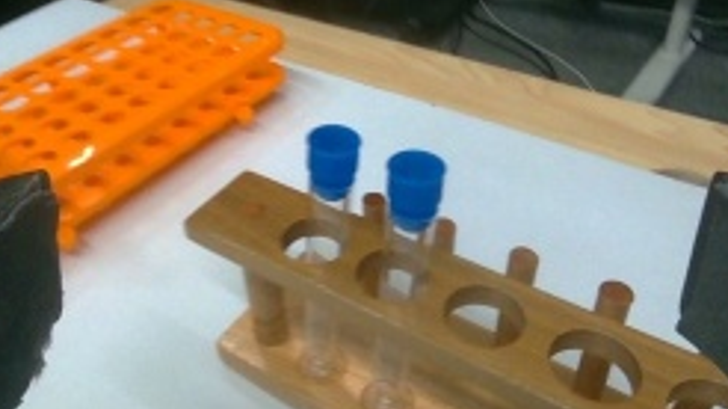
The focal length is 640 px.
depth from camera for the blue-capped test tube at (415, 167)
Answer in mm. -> 176 millimetres
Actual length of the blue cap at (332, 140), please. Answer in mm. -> 22 millimetres
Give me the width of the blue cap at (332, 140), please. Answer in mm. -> 14 millimetres
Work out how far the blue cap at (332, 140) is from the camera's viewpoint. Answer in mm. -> 190 millimetres
